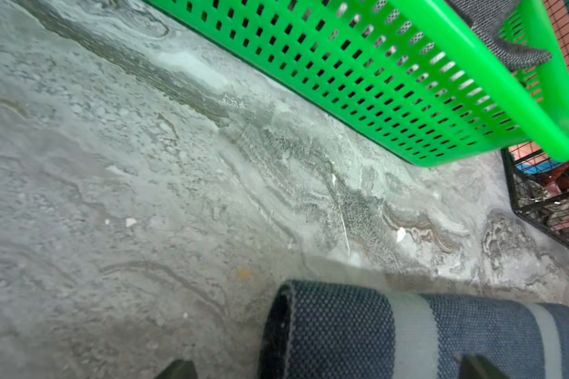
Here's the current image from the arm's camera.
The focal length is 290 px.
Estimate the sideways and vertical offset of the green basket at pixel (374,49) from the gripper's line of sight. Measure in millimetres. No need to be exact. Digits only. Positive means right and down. [21, -86]
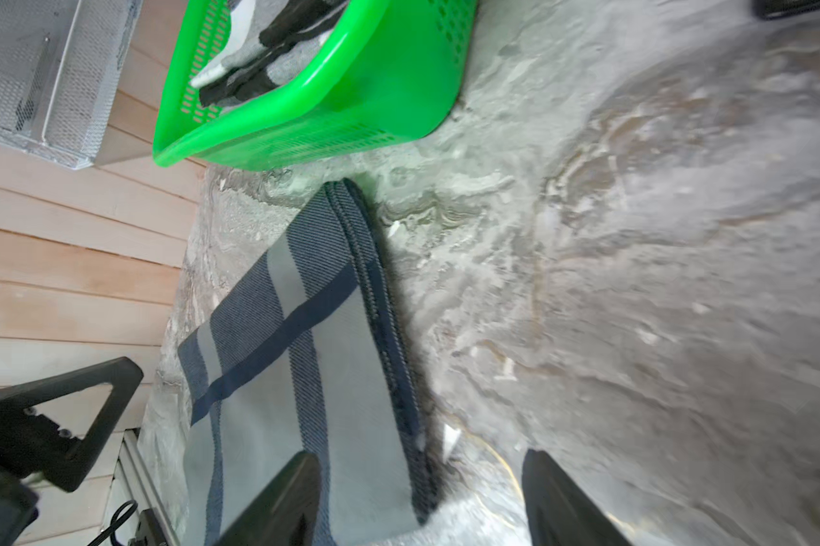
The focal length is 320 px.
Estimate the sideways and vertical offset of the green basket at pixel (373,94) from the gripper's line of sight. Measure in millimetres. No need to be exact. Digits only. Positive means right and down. [-31, -96]
